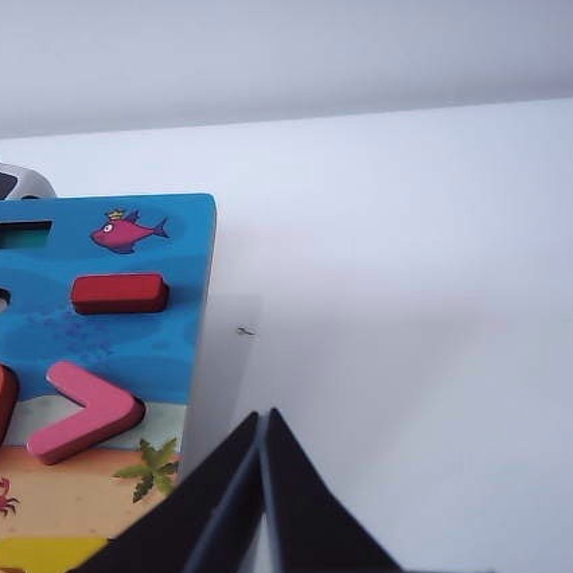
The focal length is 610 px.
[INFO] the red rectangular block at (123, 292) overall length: 33 mm
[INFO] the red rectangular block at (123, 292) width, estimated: 13 mm
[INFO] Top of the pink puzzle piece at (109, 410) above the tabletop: 45 mm
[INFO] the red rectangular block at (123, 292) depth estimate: 208 mm
